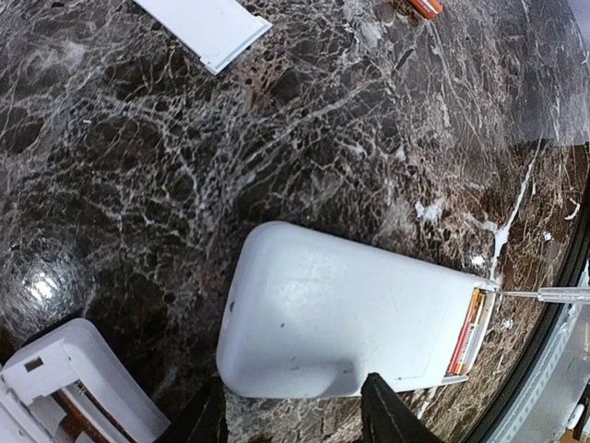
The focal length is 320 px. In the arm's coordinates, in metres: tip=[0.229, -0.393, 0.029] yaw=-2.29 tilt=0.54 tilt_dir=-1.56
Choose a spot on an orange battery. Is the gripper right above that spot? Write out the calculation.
Orange battery: at (430, 13)
Going straight down, the gripper lands at: (294, 390)
Gap right in the image ≈ 0.074 m
Gap up in the image ≈ 0.148 m
Image right, in the arm's axes = (cos(yaw), sin(yaw)) = (cos(-2.29), sin(-2.29)) = (-0.659, -0.752)
Image up, in the arm's axes = (-sin(yaw), cos(yaw)) = (0.752, -0.659)
Move = gap right * image right + gap up * image up = 0.074 * (-0.659, -0.752) + 0.148 * (0.752, -0.659) = (0.063, -0.153) m
New position = tip + move = (0.229, -0.393) + (0.063, -0.153) = (0.292, -0.546) m
Distance to move = sqrt(0.063^2 + (-0.153)^2) = 0.165 m
Lined up (within 0.02 m)? 0.165 >= 0.02, so no
